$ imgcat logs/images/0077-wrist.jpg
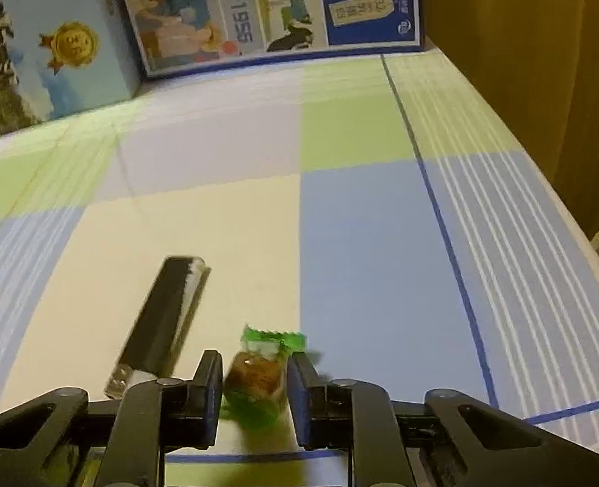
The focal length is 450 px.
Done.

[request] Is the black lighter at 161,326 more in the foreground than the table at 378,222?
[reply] Yep
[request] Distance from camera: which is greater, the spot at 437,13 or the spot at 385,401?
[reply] The spot at 437,13
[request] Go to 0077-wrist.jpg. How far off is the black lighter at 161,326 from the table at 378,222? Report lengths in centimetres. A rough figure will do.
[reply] 12 cm
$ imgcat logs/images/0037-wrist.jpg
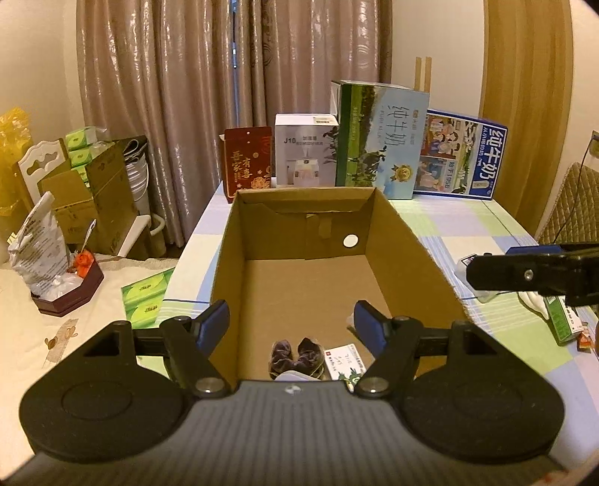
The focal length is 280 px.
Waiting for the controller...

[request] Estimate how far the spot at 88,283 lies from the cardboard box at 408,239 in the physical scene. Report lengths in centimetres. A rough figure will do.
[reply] 92 cm
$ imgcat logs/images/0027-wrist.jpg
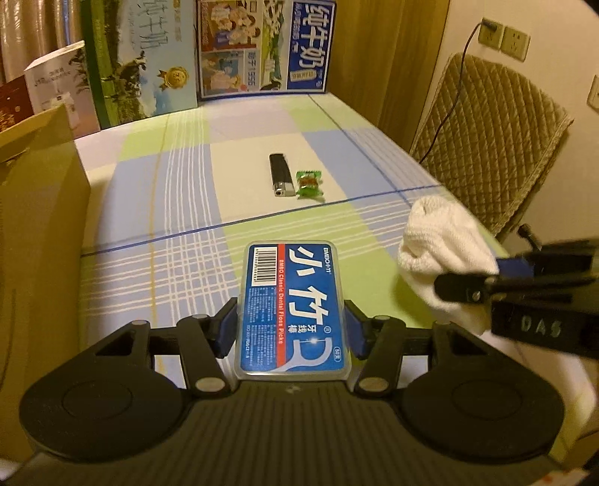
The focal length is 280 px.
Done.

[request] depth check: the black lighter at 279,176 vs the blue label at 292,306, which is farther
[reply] The black lighter
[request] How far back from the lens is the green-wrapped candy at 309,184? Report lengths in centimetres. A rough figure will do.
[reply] 32 cm
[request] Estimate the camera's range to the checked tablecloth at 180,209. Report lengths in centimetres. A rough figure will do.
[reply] 29 cm
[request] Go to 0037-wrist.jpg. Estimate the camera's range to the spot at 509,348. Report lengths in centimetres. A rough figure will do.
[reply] 29 cm
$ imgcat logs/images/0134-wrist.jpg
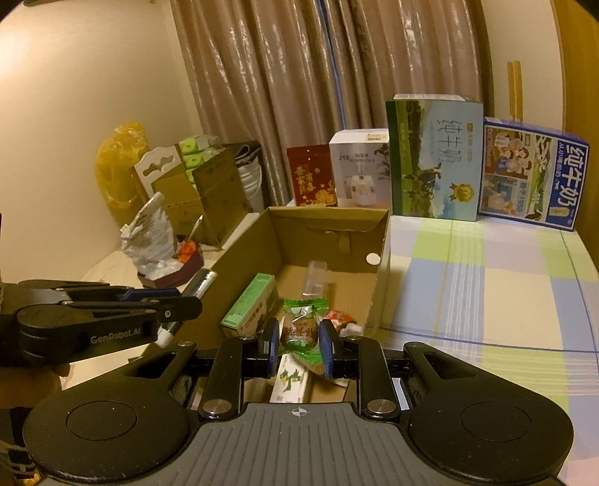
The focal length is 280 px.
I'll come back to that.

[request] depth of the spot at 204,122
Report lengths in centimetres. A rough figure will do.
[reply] 175 cm
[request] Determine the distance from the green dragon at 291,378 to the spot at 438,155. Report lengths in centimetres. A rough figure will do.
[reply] 50 cm
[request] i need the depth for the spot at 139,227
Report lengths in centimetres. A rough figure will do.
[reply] 104 cm
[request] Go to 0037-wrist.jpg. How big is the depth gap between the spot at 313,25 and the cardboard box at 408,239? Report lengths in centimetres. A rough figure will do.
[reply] 80 cm
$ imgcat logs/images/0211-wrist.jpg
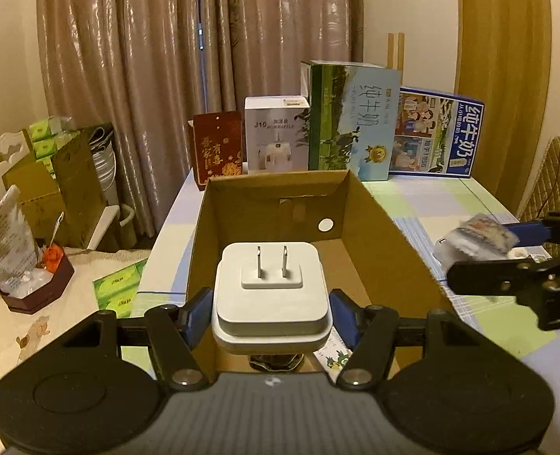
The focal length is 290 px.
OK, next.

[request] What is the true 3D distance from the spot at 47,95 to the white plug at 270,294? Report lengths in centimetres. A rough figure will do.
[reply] 192 cm
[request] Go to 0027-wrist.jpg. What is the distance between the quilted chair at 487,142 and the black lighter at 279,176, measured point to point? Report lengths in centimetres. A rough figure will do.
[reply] 64 cm
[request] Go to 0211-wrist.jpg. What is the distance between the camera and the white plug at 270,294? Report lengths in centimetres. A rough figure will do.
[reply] 13 cm
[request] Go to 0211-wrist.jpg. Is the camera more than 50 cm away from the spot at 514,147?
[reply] Yep
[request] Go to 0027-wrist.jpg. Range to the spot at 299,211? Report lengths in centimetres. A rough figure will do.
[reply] 30 cm
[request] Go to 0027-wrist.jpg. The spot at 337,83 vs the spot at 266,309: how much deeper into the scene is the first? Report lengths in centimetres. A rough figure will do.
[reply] 54 cm
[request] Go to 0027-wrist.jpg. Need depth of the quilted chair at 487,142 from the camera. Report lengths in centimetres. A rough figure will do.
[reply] 60 cm
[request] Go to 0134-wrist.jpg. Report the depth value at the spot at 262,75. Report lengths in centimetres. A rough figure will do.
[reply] 139 cm
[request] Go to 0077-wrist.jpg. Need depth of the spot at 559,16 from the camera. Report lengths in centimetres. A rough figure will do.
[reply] 48 cm
